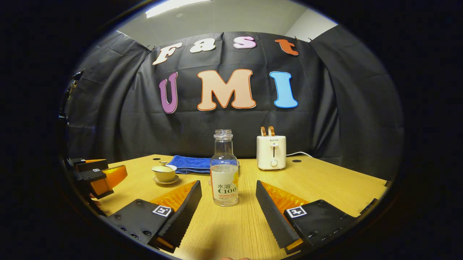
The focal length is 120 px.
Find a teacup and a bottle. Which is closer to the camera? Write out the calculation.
Teacup: pixel (164, 173), depth ≈ 29.3 cm
Bottle: pixel (224, 170), depth ≈ 21.7 cm
Depths: 21.7 < 29.3
Closer to the camera: bottle
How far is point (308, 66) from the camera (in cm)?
61.0
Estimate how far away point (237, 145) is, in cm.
71.1
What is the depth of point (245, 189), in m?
0.312
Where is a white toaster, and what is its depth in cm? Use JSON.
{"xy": [271, 152], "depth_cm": 45.3}
